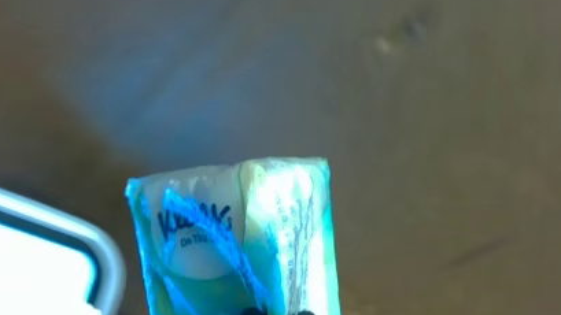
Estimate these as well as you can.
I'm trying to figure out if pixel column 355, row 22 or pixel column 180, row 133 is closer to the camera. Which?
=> Pixel column 355, row 22
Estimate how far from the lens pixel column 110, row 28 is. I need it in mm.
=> 165mm
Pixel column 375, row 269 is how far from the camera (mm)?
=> 203mm
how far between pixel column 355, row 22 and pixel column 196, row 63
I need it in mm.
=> 60mm
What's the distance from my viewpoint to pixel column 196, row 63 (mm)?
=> 166mm
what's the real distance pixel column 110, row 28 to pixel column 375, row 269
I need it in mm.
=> 150mm
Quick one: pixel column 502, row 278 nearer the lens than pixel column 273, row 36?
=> No
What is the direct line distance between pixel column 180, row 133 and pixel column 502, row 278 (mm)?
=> 152mm
